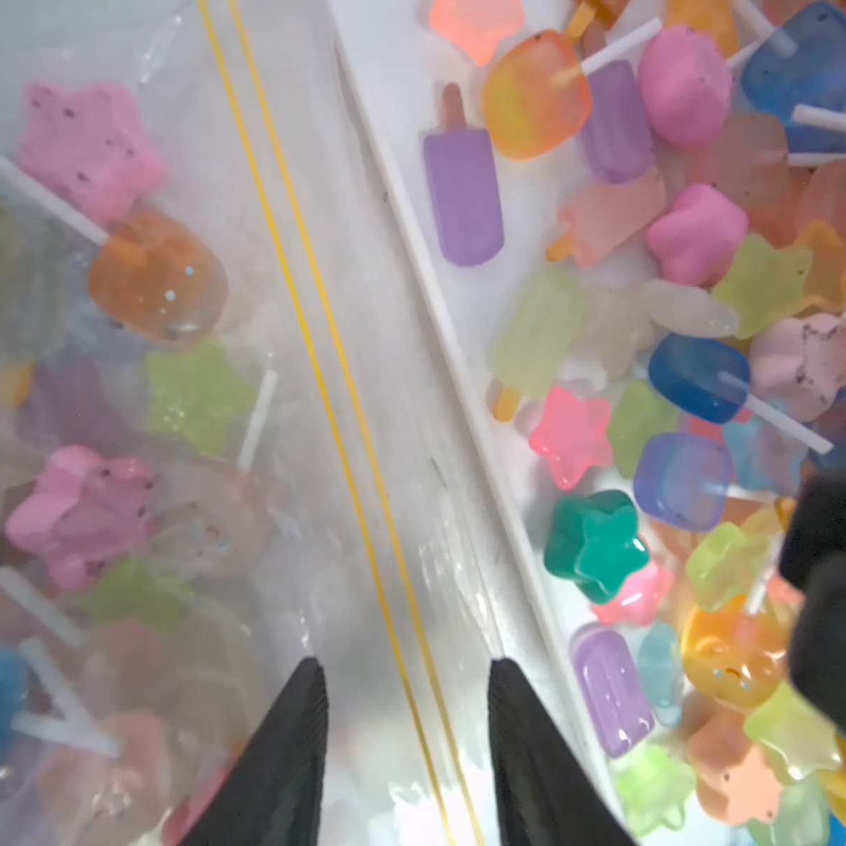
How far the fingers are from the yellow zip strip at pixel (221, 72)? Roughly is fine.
Approximately 126mm.
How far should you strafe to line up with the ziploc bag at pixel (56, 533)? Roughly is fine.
64mm left, approximately.
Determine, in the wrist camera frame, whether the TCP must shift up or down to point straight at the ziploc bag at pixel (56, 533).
Up, in the image.
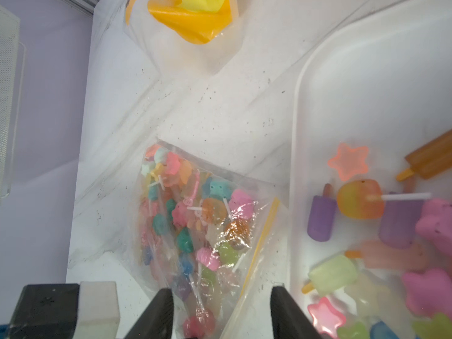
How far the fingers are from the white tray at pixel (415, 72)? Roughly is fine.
Approximately 150mm.
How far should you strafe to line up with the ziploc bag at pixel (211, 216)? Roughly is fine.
8mm left, approximately.
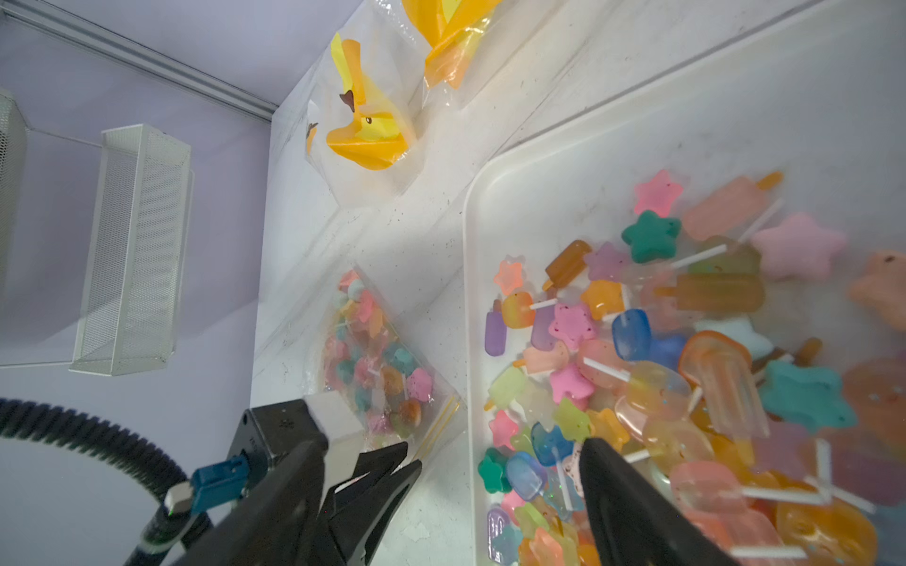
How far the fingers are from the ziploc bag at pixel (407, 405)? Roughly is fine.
Approximately 178mm.
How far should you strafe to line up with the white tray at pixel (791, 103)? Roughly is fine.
137mm right, approximately.
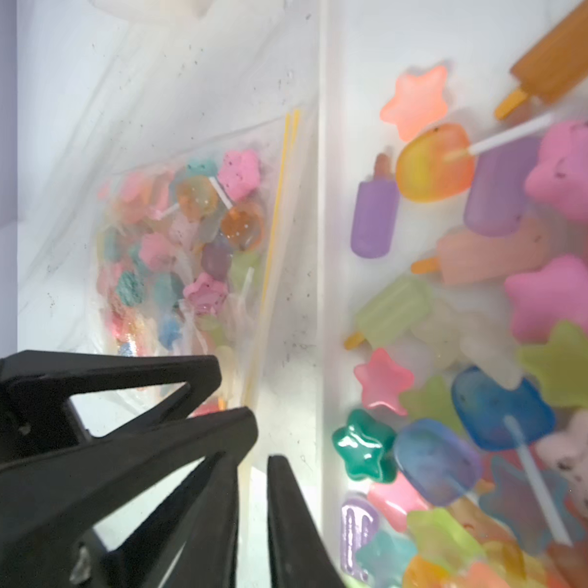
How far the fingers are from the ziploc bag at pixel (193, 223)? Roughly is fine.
Approximately 135mm.
